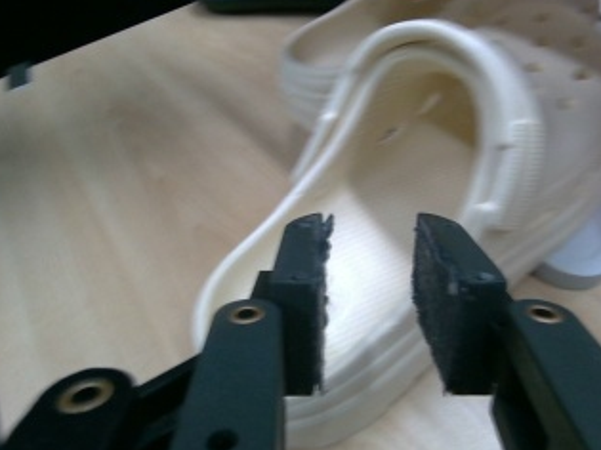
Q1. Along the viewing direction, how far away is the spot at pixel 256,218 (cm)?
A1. about 26.2 cm

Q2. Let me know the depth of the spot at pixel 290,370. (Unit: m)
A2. about 0.080 m

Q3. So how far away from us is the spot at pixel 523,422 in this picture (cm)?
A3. about 6.0 cm

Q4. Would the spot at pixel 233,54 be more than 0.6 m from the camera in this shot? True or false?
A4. false

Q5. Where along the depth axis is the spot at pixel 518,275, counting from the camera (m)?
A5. about 0.180 m

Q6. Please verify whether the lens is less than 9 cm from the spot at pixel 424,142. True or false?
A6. false

